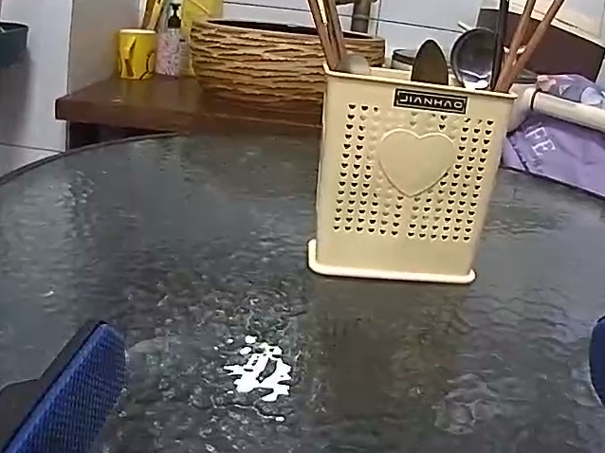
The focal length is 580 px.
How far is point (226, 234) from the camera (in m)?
0.495
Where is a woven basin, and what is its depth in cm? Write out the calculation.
Pixel: (246, 60)
Edge pixels: (256, 22), (256, 104)
Apparent span = 104 - 22 = 82 px
True span: about 14.4 cm
Distance = focal length * true span / apparent span = 580 * 14.4 / 82 = 101.9 cm
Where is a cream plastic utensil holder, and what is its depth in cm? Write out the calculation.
Pixel: (409, 162)
Edge pixels: (320, 168), (493, 185)
Apparent span = sqrt((493 - 320)^2 + (185 - 168)^2) = 174 px
True span: about 13.2 cm
Distance = focal length * true span / apparent span = 580 * 13.2 / 174 = 44.0 cm
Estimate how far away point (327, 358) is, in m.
0.333
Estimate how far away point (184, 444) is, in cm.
24.2
